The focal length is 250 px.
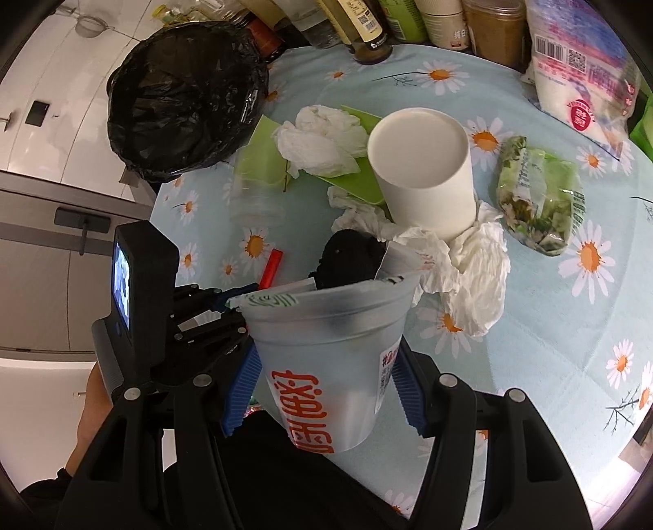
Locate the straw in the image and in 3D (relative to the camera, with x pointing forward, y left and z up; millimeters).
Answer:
[272,267], at (250, 52, 3)

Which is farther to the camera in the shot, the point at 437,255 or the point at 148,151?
the point at 148,151

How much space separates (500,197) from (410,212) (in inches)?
3.12

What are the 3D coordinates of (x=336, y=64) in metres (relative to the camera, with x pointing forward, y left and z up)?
(0.251, -0.017, 0.277)

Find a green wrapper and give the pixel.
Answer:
[538, 195]

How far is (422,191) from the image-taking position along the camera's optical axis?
10.5cm

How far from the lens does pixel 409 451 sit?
16.7 cm

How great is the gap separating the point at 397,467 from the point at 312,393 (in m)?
0.172

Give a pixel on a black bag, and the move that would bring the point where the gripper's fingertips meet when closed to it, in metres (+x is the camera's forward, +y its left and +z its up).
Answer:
[183, 94], offset (0.189, 0.257, 0.359)

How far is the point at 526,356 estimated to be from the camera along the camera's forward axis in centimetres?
13.3

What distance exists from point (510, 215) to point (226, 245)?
308 millimetres

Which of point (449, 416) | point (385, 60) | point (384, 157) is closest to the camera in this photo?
point (449, 416)

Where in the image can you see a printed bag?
(579, 61)

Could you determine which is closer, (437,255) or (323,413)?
(323,413)

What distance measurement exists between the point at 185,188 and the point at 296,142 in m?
0.328

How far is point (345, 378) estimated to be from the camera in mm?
84

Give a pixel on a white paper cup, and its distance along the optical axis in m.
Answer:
(424, 171), 0.105 m

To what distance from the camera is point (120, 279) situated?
11.3 centimetres

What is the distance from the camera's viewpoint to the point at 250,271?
0.279 metres

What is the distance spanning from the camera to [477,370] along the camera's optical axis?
15.2 centimetres

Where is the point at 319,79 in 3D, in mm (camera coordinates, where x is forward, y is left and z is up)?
(263, 6, 256)

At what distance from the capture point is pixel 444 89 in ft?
0.588

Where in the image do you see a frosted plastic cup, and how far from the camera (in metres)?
(326,354), 0.080 metres
